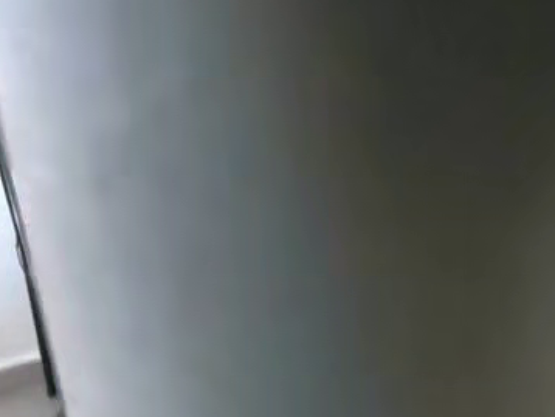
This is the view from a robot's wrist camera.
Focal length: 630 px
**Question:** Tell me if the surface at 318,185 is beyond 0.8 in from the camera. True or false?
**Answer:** true

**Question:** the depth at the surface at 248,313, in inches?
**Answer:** Maybe 2 in.

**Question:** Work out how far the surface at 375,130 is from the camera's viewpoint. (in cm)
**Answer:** Roughly 5 cm from the viewpoint.

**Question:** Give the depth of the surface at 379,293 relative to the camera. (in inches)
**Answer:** The camera is 2 in from the surface at 379,293.

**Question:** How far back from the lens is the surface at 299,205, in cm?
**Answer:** Looks like 5 cm.

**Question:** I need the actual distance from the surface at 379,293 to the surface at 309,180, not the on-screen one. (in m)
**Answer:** Around 0.01 m.

